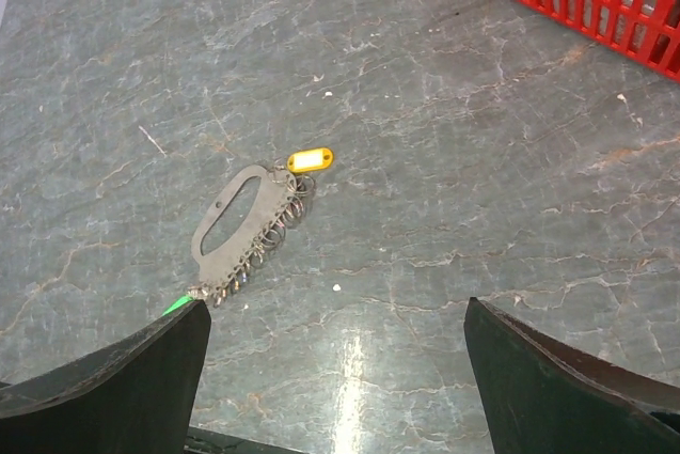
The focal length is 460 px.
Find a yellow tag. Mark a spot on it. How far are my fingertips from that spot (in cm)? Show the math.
Where the fingertips would meet: pixel (335, 311), depth ≈ 14.9 cm
Yellow tag: pixel (307, 160), depth ≈ 46.4 cm
Forward = object depth − fingertip depth = 46.4 − 14.9 = 31.5 cm
Right of the fingertips ≈ -3.2 cm
Down from the fingertips ≈ -11.5 cm
Distance = √(forward² + right² + down²) = √(31.5² + (-3.2)² + (-11.5)²) = 33.7 cm
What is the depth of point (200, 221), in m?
0.503
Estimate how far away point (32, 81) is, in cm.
67.0
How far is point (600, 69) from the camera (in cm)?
38.2
